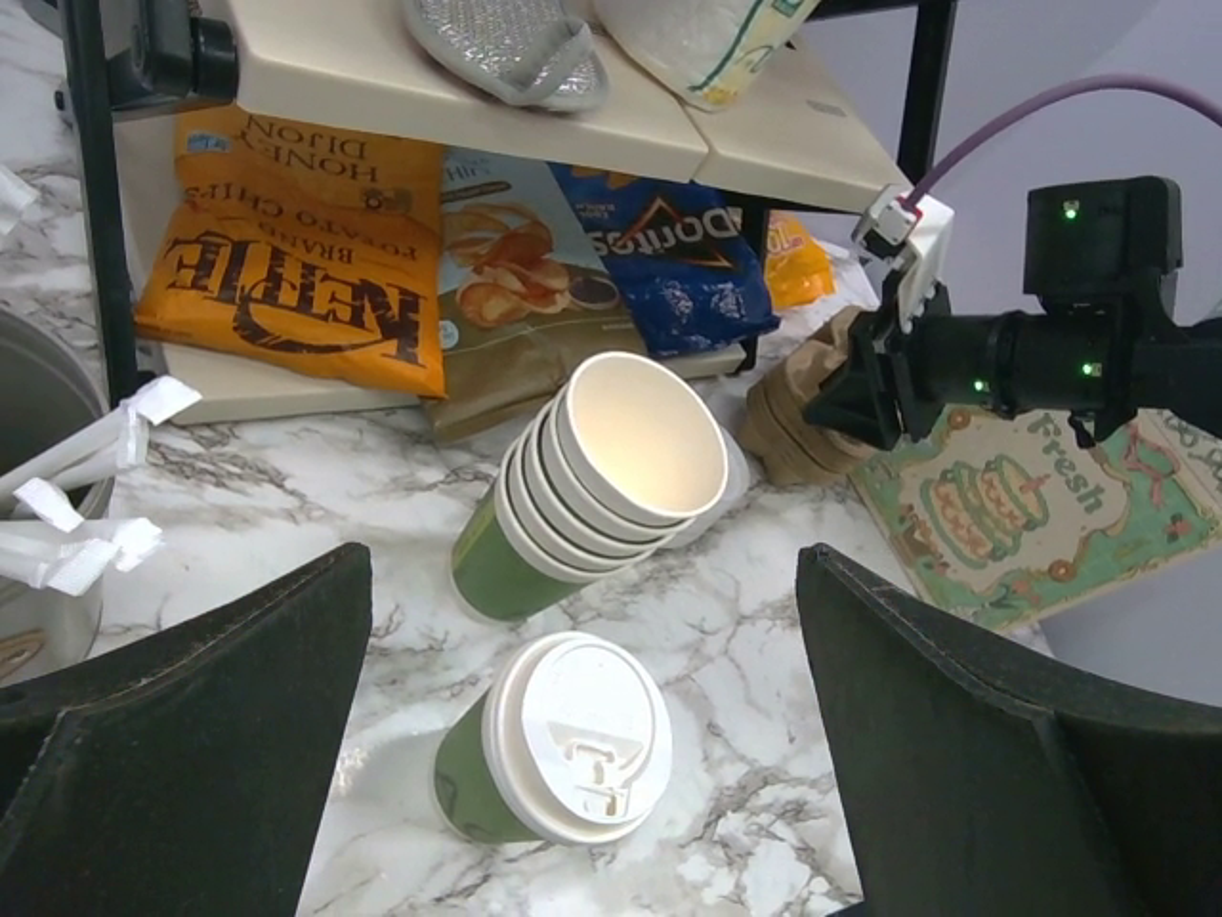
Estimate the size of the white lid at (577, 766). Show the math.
Real size ≈ 8.3 cm
Edge pixels: (577, 635), (577, 843)
Size in the image = 843 − 635 = 208 px
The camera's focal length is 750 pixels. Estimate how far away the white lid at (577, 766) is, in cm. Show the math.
Distance from the camera = focal length × real size / size in the image = 750 × 8.3 / 208 = 29.9 cm
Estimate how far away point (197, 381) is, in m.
0.40
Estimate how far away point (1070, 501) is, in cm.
60.0
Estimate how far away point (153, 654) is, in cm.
9.0
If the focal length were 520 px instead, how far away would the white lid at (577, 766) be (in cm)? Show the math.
Distance from the camera = focal length × real size / size in the image = 520 × 8.3 / 208 = 20.8 cm
